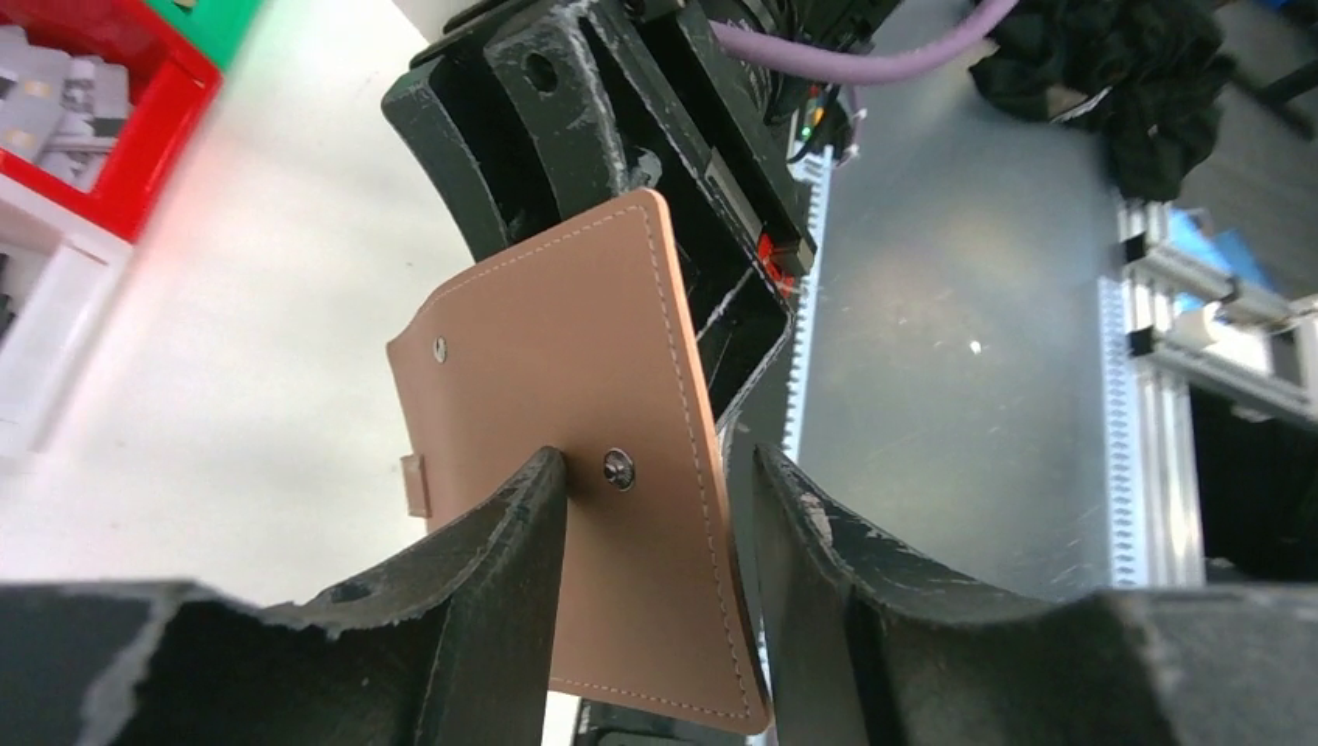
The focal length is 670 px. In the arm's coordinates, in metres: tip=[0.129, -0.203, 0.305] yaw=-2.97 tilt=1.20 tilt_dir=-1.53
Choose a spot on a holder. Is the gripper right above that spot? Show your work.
Holder: pixel (574, 359)
Spot straight below the gripper: (660, 459)
Error right in the image ≈ -0.021 m
Error up in the image ≈ 0.018 m
Image right, in the arm's axes = (cos(yaw), sin(yaw)) = (cos(-2.97), sin(-2.97)) = (-0.985, -0.171)
Image up, in the arm's axes = (-sin(yaw), cos(yaw)) = (0.171, -0.985)
Move = error right × image right + error up × image up = -0.021 × (-0.985, -0.171) + 0.018 × (0.171, -0.985) = (0.024, -0.014) m
Goal = tip + move = (0.129, -0.203) + (0.024, -0.014) = (0.153, -0.217) m
Distance to move = √(0.024² + (-0.014)²) = 0.028 m
Lined up (within 0.02 m)? 0.028 ≥ 0.02, so no
